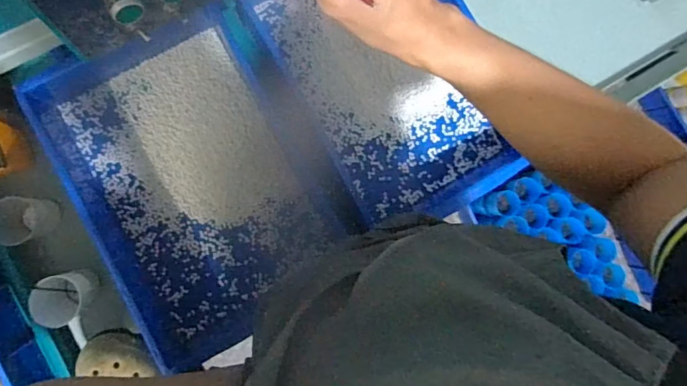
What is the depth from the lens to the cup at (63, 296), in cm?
67.2
